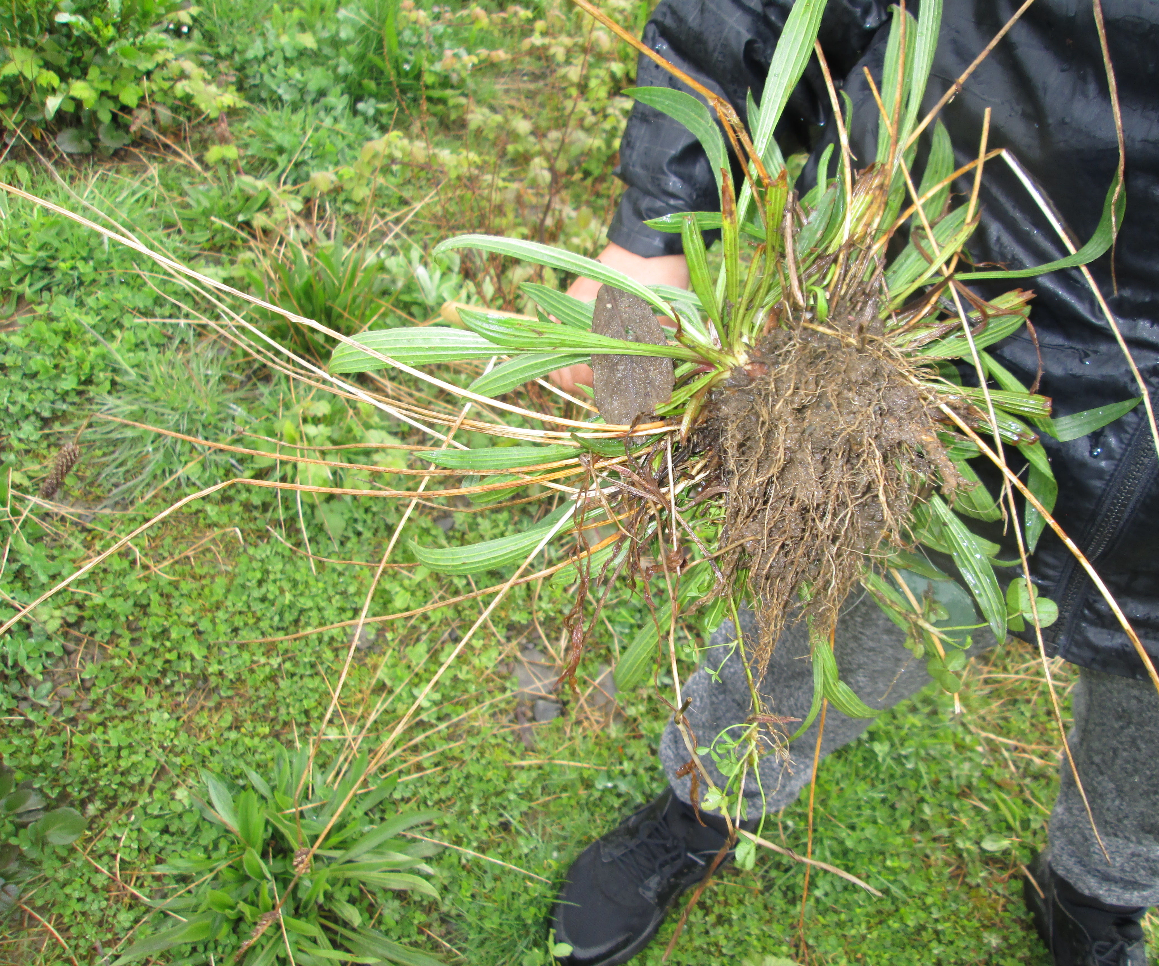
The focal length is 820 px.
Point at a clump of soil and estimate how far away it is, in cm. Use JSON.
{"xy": [821, 459], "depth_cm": 42.7}
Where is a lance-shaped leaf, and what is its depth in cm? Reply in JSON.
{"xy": [556, 262], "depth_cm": 45.9}
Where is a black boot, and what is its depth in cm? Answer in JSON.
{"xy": [633, 882], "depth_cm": 75.5}
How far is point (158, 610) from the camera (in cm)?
78.6
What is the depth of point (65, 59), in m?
0.896
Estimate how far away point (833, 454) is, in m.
0.424
